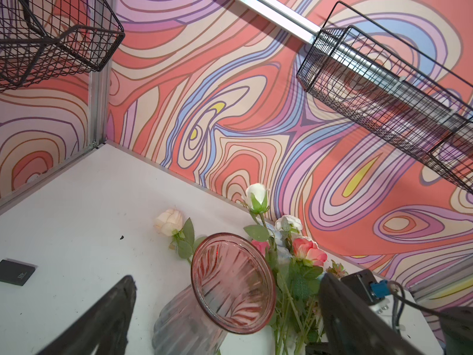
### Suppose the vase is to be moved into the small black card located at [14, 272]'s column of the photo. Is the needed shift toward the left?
yes

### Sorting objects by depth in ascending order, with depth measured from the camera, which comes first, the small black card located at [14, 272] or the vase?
the vase

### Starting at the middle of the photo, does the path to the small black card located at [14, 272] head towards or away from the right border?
away from

